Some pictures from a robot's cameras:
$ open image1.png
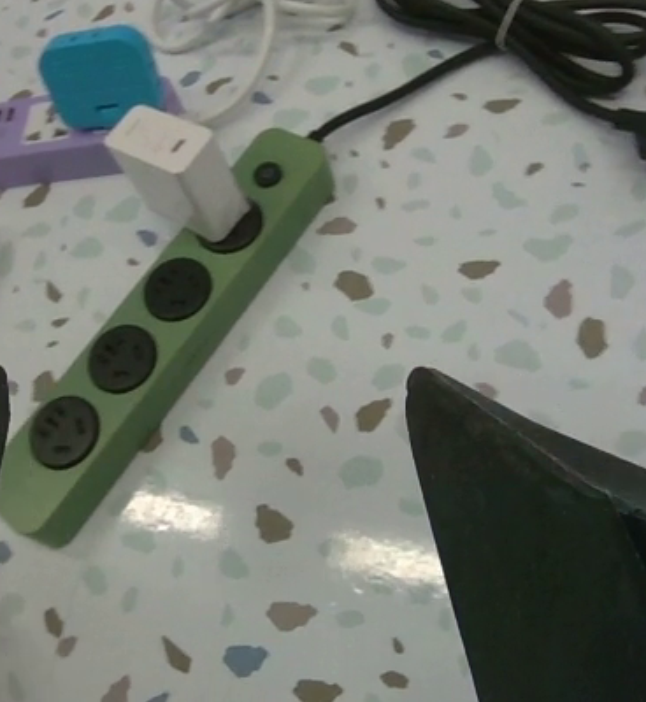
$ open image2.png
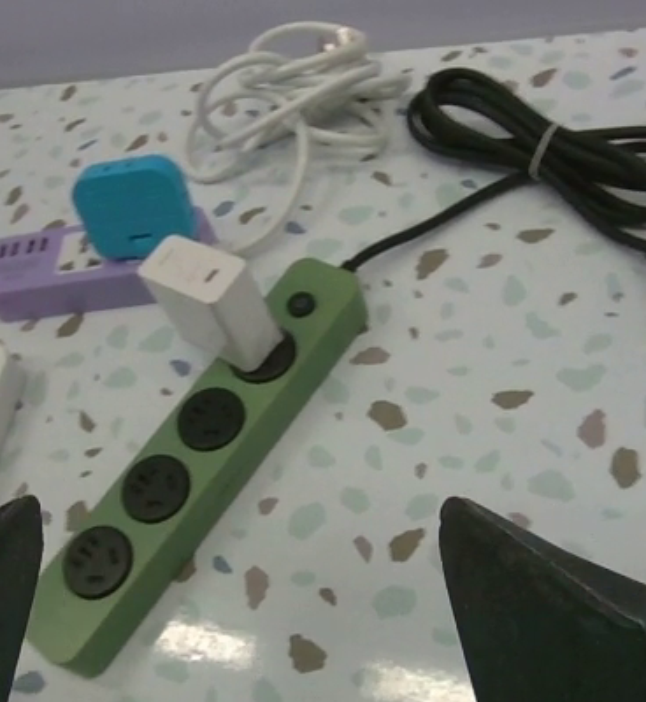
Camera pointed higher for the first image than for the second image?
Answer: no
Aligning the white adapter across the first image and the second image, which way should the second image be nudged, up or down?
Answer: up
